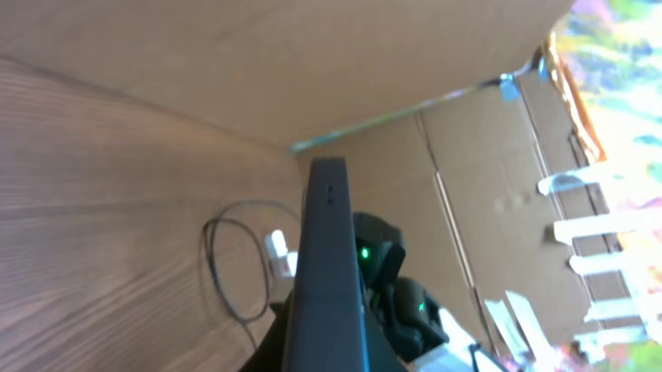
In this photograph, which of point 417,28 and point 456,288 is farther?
point 456,288

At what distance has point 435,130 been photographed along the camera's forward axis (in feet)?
3.499

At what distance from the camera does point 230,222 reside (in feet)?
2.169

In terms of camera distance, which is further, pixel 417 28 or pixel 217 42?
pixel 417 28

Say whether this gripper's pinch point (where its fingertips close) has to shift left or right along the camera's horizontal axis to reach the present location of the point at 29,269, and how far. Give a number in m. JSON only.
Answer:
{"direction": "left", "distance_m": 0.283}

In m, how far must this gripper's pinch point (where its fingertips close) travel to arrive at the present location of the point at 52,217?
0.382

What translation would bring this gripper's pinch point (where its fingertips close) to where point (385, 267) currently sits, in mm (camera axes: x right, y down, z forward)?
(56, 49, 250)

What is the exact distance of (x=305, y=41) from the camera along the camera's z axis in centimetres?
51.0

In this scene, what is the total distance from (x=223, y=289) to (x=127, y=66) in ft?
1.218

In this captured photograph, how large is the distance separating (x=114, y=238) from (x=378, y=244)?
0.321 metres

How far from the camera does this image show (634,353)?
931mm

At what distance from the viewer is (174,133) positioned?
1.907 feet

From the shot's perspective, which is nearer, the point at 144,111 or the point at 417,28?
the point at 144,111

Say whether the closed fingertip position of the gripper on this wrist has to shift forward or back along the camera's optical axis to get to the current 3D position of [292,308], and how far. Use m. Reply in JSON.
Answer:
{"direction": "back", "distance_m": 0.023}

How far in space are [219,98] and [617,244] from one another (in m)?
1.112

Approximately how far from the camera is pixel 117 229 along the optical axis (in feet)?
1.356

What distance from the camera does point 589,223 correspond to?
958 mm

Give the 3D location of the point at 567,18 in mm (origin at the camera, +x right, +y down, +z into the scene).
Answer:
(694, -497, 980)

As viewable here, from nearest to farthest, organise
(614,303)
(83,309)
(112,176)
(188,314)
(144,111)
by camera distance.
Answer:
(83,309) < (112,176) < (188,314) < (144,111) < (614,303)

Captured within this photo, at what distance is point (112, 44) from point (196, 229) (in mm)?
293

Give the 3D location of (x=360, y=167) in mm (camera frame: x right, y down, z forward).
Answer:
(95, -62, 1128)

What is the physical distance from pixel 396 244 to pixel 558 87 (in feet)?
3.104

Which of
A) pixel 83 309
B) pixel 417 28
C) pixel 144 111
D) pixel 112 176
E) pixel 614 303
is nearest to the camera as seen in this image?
pixel 83 309

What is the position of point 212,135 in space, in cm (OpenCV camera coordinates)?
(-24.8, -10.5, 69.8)

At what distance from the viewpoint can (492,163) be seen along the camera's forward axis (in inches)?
40.28

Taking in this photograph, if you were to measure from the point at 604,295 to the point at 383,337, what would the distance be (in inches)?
47.36

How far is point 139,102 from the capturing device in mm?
521
